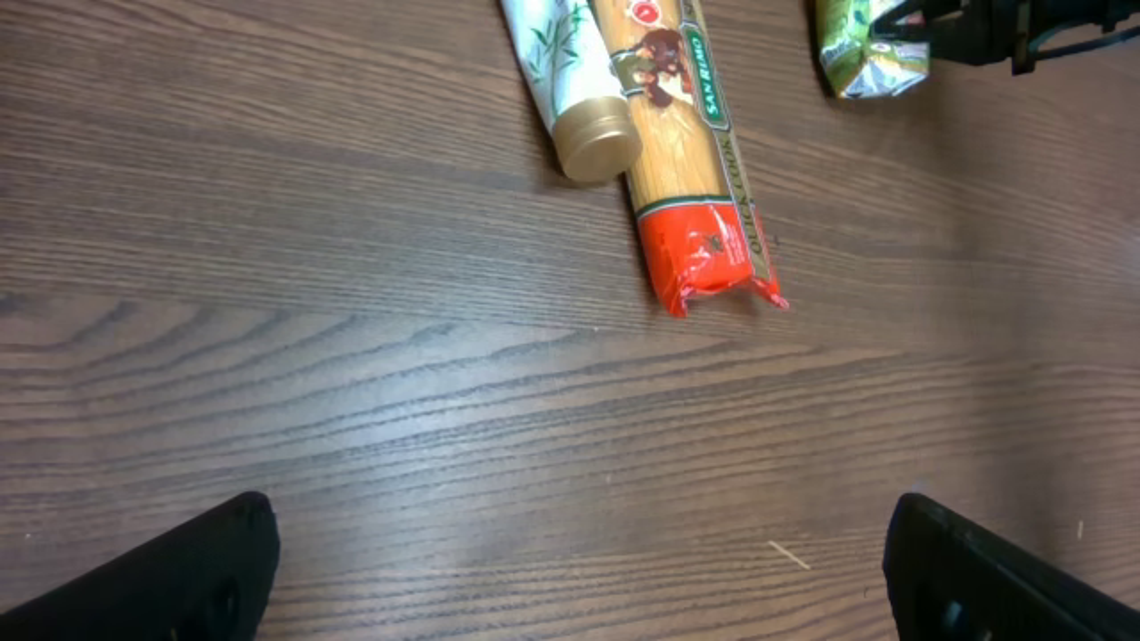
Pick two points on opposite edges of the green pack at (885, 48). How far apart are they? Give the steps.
Physical size ~ 7.8 cm
Edges: (820, 48), (928, 48)
Size in the image = 928 - 820 = 108 px
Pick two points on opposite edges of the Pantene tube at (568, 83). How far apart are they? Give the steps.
Physical size ~ 4.6 cm
Edges: (535, 97), (609, 67)
Size in the image = sqrt((609 - 535)**2 + (97 - 67)**2) = 80 px
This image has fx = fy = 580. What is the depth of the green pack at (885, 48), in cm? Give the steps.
Distance from the camera = focal length * physical size / size in the image = 580 * 7.8 / 108 = 41.9 cm
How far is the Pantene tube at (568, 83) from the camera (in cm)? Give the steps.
Distance from the camera = focal length * physical size / size in the image = 580 * 4.6 / 80 = 33.4 cm
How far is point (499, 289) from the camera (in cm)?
31.6
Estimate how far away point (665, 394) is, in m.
0.34
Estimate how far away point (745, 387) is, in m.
0.36
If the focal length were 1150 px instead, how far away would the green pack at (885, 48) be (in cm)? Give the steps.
Distance from the camera = focal length * physical size / size in the image = 1150 * 7.8 / 108 = 83.1 cm
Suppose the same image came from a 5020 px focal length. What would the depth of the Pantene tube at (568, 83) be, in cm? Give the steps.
Distance from the camera = focal length * physical size / size in the image = 5020 * 4.6 / 80 = 288.6 cm
